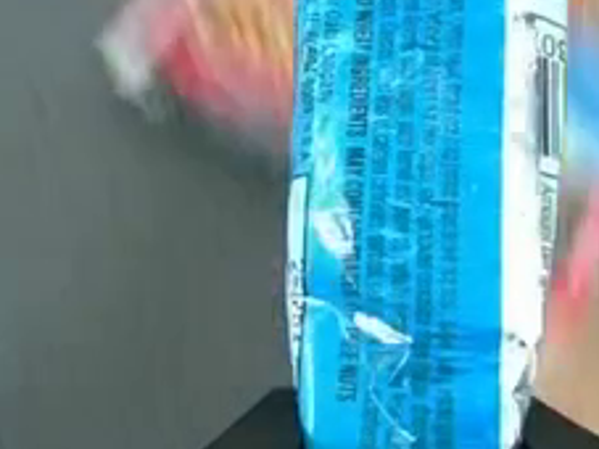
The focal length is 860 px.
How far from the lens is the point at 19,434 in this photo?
17.8 centimetres

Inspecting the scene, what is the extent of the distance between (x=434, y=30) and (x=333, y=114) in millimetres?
15

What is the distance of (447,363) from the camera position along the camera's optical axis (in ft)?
0.30

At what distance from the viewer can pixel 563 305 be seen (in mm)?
203

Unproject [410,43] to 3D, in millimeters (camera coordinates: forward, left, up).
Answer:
(97, -13, 20)

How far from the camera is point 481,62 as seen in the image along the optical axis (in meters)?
0.10

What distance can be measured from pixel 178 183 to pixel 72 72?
3.6cm

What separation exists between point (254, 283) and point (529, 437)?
0.375ft

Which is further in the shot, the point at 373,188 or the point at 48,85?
the point at 48,85

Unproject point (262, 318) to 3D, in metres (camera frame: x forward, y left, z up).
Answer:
(0.196, 0.008, -0.022)

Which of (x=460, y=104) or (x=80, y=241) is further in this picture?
(x=80, y=241)

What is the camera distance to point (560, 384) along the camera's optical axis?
21.1 cm

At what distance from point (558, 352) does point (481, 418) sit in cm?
13.2

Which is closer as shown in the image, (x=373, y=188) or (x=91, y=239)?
(x=373, y=188)

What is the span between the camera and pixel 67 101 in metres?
0.20

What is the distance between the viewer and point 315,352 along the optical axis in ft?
0.31

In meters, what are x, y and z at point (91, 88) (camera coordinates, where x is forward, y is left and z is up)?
(0.202, 0.048, 0.031)

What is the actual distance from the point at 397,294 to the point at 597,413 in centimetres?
14.1

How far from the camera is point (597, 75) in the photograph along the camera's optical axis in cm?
21.9

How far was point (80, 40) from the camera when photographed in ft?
0.67

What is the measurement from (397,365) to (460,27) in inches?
1.50
